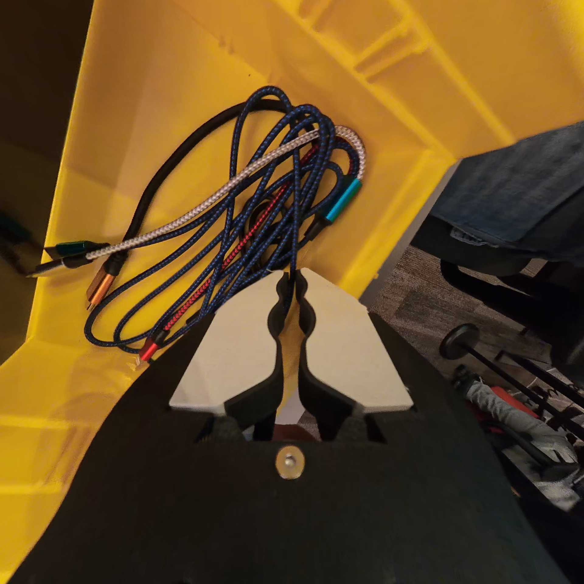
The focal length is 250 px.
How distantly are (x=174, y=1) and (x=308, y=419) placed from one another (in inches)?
60.32

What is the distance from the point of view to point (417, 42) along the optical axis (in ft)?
0.21

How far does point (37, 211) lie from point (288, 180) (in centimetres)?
11.6

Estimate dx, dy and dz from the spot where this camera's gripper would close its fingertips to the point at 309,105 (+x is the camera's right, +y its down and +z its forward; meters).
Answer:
(0.007, -0.067, -0.041)

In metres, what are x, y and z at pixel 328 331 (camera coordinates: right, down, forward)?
(0.013, 0.014, 0.086)

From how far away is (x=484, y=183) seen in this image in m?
0.21

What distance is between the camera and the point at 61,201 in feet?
0.39

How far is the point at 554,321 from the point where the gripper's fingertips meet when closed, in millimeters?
354

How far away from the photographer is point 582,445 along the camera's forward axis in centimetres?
146.0

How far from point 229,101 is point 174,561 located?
15.6 cm

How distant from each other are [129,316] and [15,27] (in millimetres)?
122

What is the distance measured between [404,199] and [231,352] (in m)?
0.10

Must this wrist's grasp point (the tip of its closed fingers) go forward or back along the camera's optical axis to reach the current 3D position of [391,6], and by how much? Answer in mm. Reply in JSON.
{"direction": "back", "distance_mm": 83}

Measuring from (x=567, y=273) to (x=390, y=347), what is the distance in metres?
0.58

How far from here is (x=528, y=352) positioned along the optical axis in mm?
1672

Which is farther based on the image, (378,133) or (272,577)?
(378,133)

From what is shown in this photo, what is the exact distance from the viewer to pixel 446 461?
52 mm

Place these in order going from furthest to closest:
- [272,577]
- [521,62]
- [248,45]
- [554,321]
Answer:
[554,321]
[248,45]
[521,62]
[272,577]

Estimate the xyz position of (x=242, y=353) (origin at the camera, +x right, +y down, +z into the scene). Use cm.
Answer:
(-1.6, 1.9, 7.8)

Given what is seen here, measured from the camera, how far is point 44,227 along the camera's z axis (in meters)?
0.12

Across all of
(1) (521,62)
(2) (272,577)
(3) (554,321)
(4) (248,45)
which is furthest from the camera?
(3) (554,321)

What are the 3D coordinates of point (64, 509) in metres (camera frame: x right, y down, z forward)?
(-0.043, 0.041, 0.046)

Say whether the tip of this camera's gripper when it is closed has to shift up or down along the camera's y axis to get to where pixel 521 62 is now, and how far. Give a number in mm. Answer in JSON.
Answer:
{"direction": "up", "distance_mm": 43}

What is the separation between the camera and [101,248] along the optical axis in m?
0.12

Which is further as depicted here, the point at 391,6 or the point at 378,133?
the point at 378,133

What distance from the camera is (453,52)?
6.2 centimetres

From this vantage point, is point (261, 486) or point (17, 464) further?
point (17, 464)
